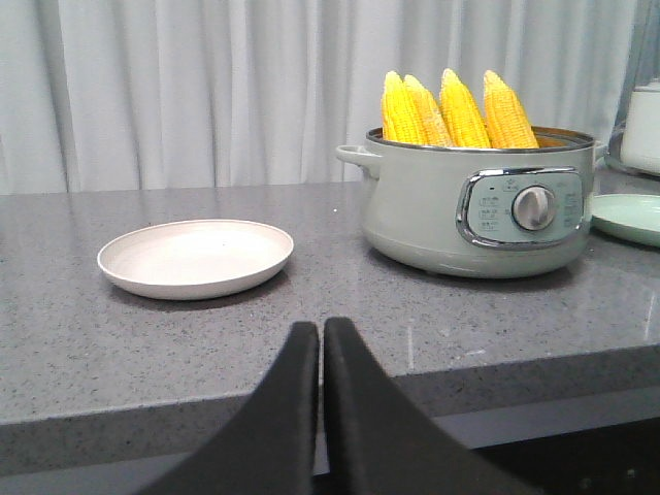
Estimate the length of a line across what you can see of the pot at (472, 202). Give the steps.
Actual size ≈ 21.5 cm
Endpoints: (363, 204), (587, 201)
Size in pixels = sqrt((587 - 363)^2 + (204 - 201)^2) = 224 px
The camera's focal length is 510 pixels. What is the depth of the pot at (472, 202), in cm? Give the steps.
Distance from the camera = focal length * actual size / size in pixels = 510 * 21.5 / 224 = 49.0 cm
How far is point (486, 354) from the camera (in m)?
0.383
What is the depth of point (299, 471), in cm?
6.3
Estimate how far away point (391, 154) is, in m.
0.504
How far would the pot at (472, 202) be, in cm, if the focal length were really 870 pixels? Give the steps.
Distance from the camera = focal length * actual size / size in pixels = 870 * 21.5 / 224 = 83.5 cm
